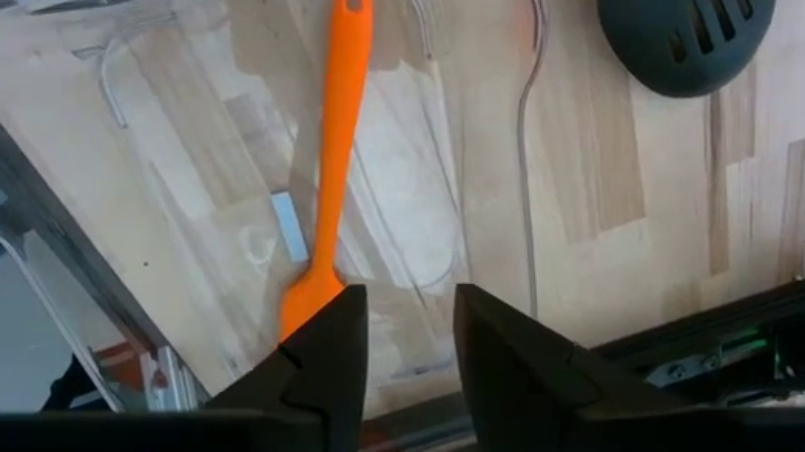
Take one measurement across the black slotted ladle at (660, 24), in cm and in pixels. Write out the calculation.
Actual span ≈ 7.0 cm
Edge pixels: (602, 24), (768, 24)
Apparent span = 768 - 602 = 166 px
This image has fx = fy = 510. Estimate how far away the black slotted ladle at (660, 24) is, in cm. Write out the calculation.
Depth = focal length * actual span / apparent span = 510 * 7.0 / 166 = 21.5 cm
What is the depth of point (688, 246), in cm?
28.1
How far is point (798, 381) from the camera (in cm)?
29.5
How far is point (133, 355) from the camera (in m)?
0.288
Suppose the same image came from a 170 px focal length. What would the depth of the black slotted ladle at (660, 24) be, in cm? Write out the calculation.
Depth = focal length * actual span / apparent span = 170 * 7.0 / 166 = 7.2 cm
